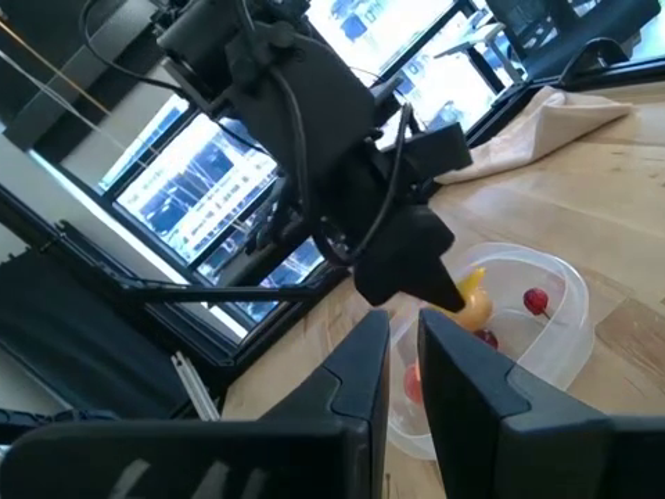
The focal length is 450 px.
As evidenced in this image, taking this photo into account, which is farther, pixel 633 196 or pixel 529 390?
pixel 633 196

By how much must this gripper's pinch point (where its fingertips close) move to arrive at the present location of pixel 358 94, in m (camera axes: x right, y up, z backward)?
(-0.004, 0.105, -0.140)

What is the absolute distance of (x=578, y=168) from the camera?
1.578 ft

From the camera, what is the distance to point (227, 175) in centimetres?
330.9

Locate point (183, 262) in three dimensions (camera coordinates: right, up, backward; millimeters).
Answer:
(-1119, -100, -3450)

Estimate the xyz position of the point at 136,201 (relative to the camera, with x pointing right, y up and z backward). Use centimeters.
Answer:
(-141.1, 34.5, -331.6)

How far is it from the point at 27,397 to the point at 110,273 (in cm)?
217.3

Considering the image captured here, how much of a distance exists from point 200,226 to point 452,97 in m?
2.132

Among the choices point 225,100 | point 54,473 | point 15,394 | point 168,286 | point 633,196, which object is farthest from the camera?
point 15,394

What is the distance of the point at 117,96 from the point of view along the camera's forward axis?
10.116 ft

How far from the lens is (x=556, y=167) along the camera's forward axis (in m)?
0.523

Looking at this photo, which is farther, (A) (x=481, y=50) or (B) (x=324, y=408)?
(A) (x=481, y=50)

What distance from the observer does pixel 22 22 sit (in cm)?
288.5

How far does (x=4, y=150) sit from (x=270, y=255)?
8.995ft

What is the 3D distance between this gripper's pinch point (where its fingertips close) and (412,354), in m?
0.361

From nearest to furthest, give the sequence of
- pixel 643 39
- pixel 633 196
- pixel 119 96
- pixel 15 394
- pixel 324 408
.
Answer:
pixel 324 408 < pixel 633 196 < pixel 643 39 < pixel 15 394 < pixel 119 96

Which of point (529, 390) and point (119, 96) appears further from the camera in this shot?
point (119, 96)

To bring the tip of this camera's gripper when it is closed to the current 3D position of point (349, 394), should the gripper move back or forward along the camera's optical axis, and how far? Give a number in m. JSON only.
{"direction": "back", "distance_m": 0.044}

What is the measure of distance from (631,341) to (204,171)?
327.7cm

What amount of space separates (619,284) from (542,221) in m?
0.153

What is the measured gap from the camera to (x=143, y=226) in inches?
132.34

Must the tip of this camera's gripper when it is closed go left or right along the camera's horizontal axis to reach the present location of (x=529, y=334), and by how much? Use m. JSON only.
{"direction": "right", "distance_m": 0.138}

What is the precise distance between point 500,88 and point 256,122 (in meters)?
2.729

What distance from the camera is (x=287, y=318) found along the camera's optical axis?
78.2cm

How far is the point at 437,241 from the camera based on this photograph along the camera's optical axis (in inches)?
10.48

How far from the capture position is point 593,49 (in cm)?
62.6

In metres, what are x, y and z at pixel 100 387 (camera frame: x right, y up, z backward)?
(-1.241, -0.741, -2.465)
